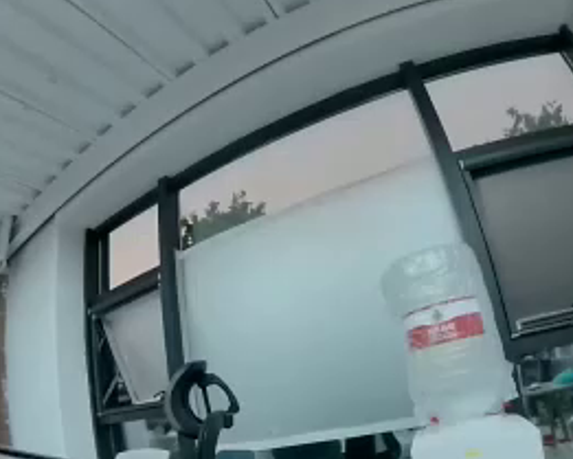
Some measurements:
### How much extra depth does pixel (174,255) have over pixel (297,442)?
0.67 m

### What's the camera depth reading for pixel (271,312)?
1.67 m

### what is distance of pixel (532,438) to the camera
0.49 m

